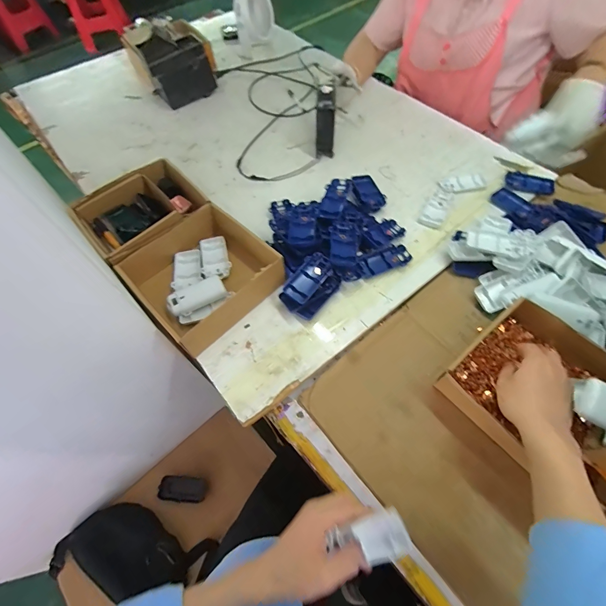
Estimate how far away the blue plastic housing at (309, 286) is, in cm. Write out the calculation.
Edge pixels: (330, 264), (287, 309)
Actual span ≈ 10.7 cm
Span in the image = √((330 - 287)² + (309 - 264)²) = 62 px
Focal length ≈ 330 px
Depth = focal length × actual span / span in the image = 330 × 10.7 / 62 = 57.0 cm
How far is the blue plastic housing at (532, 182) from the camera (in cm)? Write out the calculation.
Edge pixels: (504, 178), (554, 189)
Actual span ≈ 10.9 cm
Span in the image = √((554 - 504)² + (189 - 178)²) = 51 px
Depth = focal length × actual span / span in the image = 330 × 10.9 / 51 = 70.5 cm
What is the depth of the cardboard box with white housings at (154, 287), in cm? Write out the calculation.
Edge pixels: (150, 316), (250, 232)
Actual span ≈ 22.3 cm
Span in the image = √((250 - 150)² + (316 - 232)²) = 131 px
Depth = focal length × actual span / span in the image = 330 × 22.3 / 131 = 56.2 cm
